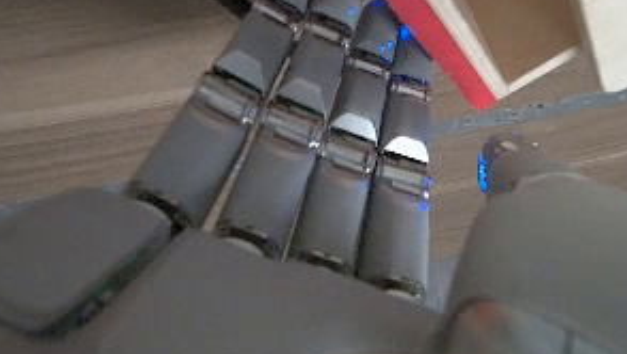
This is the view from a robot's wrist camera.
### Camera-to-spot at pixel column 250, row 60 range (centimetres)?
11.4

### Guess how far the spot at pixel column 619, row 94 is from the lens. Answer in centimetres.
37.5

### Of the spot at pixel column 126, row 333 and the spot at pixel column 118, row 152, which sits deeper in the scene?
spot at pixel column 118, row 152

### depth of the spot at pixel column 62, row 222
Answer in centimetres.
7.5

